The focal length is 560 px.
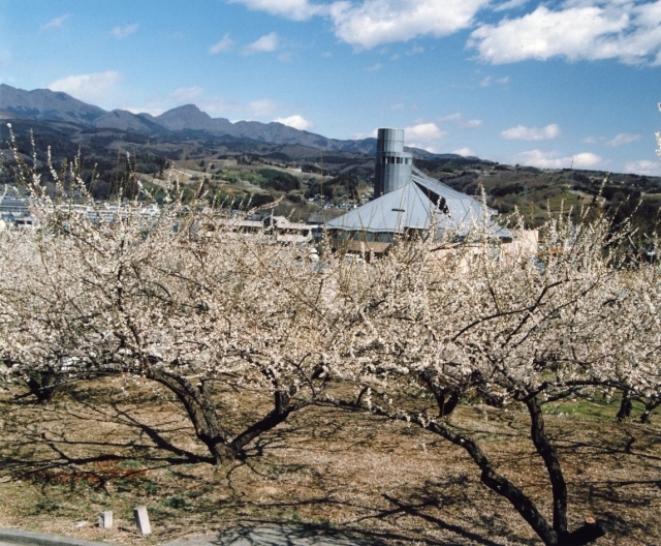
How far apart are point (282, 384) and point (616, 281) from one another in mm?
6469

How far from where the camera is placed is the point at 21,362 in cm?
861

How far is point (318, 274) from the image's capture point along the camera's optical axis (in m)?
9.03

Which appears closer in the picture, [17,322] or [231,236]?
[17,322]

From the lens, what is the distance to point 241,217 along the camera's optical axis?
42.9ft

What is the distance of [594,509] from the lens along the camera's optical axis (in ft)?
24.0

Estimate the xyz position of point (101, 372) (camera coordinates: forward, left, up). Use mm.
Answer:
(8227, 3333, -1452)

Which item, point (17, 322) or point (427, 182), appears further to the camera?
point (427, 182)

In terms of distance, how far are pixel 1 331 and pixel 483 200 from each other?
297 inches

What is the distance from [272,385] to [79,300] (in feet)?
14.6

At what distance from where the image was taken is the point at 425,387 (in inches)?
320

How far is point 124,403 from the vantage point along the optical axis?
38.6 feet

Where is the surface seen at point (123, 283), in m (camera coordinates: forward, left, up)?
(7.80, 2.86, -0.15)

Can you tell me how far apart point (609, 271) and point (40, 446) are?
931 centimetres

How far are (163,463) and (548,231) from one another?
730 centimetres

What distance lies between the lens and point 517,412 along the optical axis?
38.3ft

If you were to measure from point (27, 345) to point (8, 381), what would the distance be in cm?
247

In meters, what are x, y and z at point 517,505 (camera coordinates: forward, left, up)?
(5.88, -1.95, -2.41)

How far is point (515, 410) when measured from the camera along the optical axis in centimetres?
1161

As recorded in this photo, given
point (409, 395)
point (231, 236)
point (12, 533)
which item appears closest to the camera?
point (12, 533)

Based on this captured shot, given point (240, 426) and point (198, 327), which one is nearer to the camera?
point (198, 327)

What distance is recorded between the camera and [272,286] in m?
8.63

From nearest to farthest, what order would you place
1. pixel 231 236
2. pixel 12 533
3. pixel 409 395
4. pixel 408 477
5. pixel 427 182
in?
pixel 12 533 → pixel 408 477 → pixel 231 236 → pixel 409 395 → pixel 427 182
